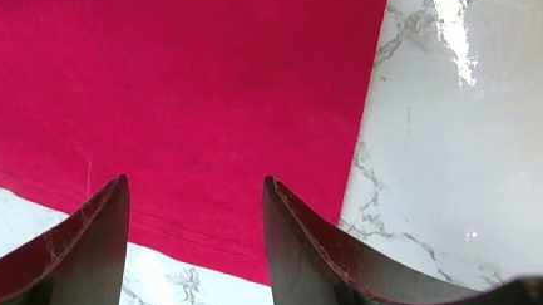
Say whether the arm needs to shift left or right to align with the red cloth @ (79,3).
Left.
How far off is the red cloth from whoever took this picture (inches)? Roughly is fine.
8 in.
